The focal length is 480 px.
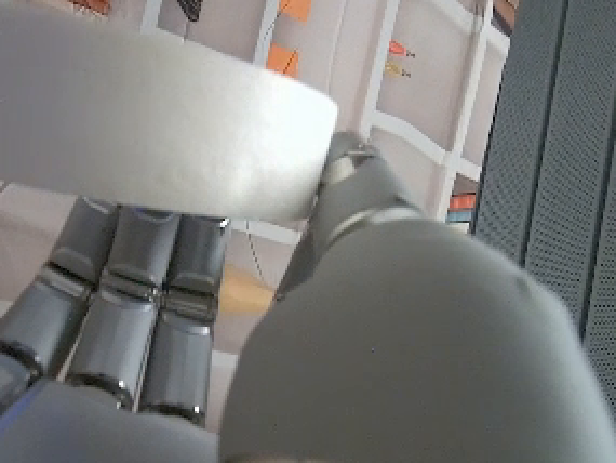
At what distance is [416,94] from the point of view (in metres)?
0.733

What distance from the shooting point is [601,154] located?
1.505 m

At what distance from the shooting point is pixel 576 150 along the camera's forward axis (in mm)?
1579

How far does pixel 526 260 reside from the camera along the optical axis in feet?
5.136

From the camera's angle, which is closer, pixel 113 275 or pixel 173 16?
pixel 113 275

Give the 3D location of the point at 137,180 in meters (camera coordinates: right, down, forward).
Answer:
(-0.029, -0.008, 0.080)

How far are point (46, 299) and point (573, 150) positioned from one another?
1.683 meters

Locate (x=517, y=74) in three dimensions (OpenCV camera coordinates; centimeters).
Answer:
(61.6, -43.1, 175.7)

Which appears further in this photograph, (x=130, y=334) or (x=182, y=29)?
(x=182, y=29)

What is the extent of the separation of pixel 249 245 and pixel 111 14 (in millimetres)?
293

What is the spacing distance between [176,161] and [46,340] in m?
0.049

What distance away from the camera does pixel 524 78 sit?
1.764 metres

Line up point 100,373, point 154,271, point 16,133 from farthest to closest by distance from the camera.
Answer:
point 154,271, point 100,373, point 16,133

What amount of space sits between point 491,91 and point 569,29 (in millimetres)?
1152

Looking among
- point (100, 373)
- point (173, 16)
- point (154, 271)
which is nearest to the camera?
point (100, 373)

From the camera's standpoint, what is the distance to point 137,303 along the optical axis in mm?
111

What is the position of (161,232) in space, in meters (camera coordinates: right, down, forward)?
(-0.039, 0.000, 0.122)

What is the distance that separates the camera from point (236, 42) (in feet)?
2.016

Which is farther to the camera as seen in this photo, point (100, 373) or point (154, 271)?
point (154, 271)

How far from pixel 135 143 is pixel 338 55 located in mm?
633

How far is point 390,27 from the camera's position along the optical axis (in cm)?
71.9

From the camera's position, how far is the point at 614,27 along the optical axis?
1.632 m

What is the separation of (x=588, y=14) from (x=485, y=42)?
1135 mm
